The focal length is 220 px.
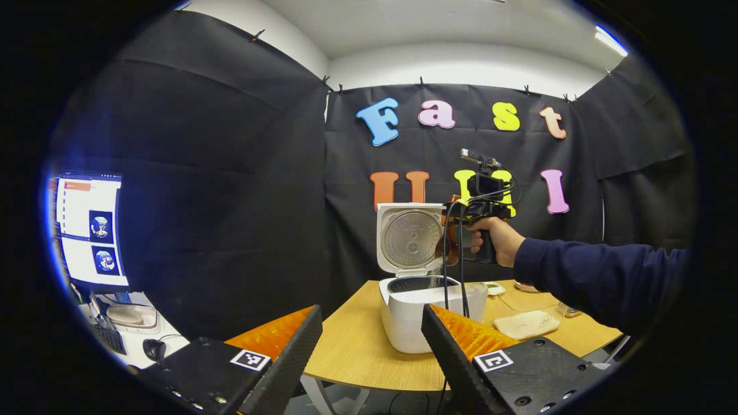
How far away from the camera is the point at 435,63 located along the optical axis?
4.277 ft

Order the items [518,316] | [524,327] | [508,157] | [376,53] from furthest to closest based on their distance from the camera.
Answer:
[376,53]
[508,157]
[518,316]
[524,327]

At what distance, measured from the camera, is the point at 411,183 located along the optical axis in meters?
1.078

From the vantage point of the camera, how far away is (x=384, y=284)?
0.526 m

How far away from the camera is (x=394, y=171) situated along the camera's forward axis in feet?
3.627

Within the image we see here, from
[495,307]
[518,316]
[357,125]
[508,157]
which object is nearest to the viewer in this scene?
[518,316]

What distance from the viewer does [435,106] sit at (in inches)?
42.45

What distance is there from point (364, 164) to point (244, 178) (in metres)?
0.633

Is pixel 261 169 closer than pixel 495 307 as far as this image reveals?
No

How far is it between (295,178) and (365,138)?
0.474 metres

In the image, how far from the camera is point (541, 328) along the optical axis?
0.310m

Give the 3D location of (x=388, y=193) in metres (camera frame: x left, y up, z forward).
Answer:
(-0.101, 0.080, 1.093)

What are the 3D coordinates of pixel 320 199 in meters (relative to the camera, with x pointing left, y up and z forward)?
(0.248, 0.046, 1.083)

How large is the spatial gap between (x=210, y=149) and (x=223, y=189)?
0.168 metres

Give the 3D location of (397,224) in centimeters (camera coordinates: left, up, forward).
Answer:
(-7.7, -5.2, 58.8)

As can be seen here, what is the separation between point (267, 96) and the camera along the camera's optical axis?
747 mm

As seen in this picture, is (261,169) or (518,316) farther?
(261,169)

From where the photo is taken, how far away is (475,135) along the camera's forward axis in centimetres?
101.8

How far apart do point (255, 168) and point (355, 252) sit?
0.668 m

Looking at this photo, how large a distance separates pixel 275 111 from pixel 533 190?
4.438ft

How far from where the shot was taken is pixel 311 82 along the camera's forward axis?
3.253 feet

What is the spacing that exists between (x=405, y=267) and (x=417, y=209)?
7.80 inches

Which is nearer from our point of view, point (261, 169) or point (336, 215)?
point (261, 169)
